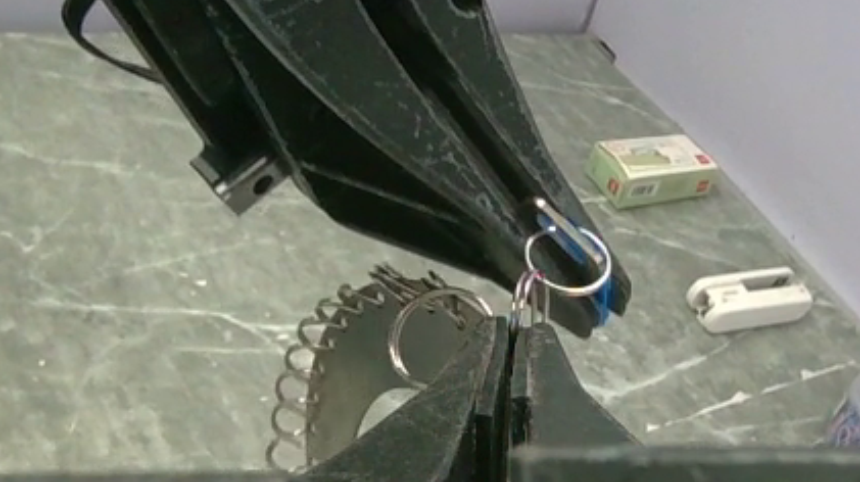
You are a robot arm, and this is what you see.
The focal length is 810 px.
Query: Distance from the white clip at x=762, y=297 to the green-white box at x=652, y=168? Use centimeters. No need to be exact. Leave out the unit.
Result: 15
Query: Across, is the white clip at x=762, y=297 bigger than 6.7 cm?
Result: no
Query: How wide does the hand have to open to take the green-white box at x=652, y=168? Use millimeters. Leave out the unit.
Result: 63
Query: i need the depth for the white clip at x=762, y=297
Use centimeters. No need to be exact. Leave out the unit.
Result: 63
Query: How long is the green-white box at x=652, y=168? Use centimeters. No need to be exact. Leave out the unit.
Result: 12
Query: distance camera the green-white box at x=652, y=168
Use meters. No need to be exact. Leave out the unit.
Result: 0.71
